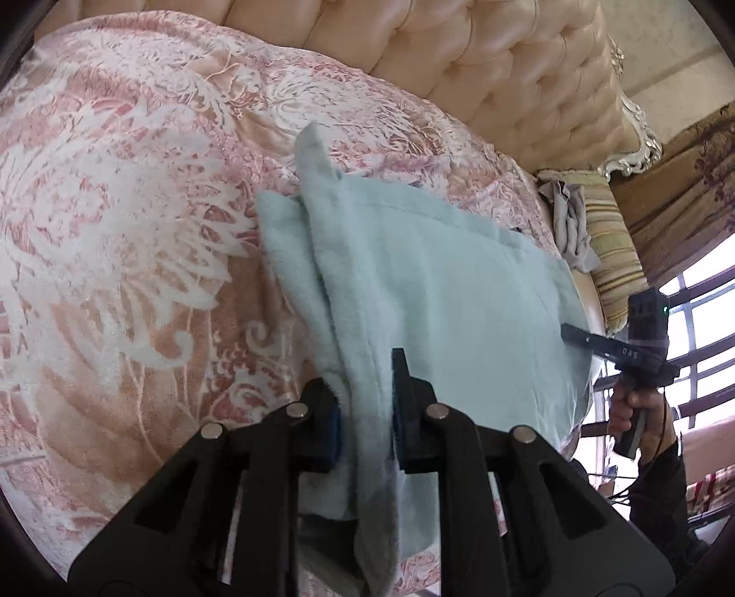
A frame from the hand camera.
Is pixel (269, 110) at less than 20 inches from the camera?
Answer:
Yep
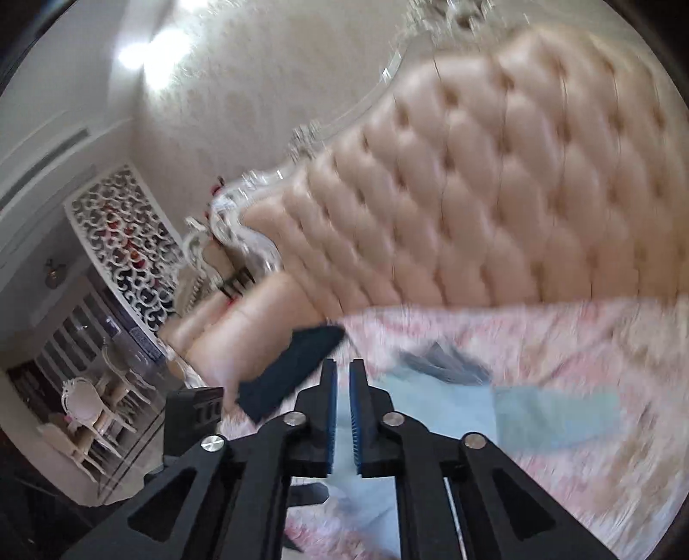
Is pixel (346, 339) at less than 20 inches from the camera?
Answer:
Nope
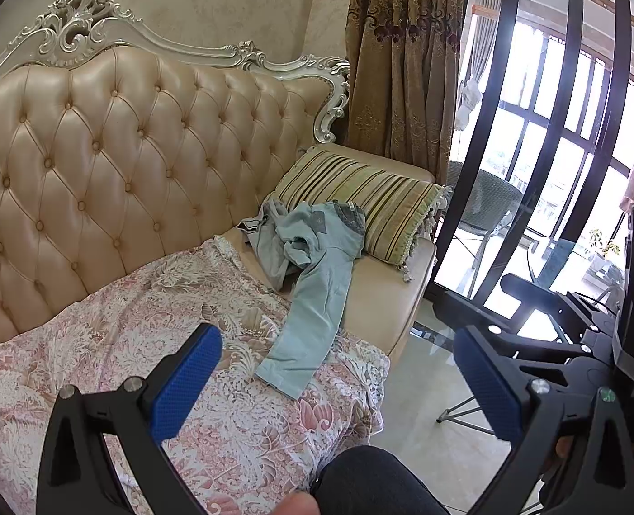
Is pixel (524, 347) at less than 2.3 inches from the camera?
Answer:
Nope
